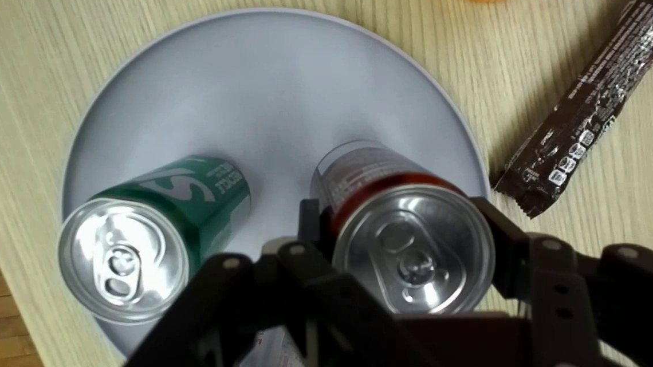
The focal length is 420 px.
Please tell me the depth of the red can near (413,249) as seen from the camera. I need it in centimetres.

Approximately 14.6 cm.

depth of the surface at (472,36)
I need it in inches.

Roughly 9.7 in from the viewpoint.

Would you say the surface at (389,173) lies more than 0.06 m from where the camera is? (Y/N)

Y.

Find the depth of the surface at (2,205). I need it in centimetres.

It's 27.4 cm away.

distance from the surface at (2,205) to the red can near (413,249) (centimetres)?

Approximately 27.8 cm.

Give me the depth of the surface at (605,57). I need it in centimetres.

About 22.2 cm from the camera.

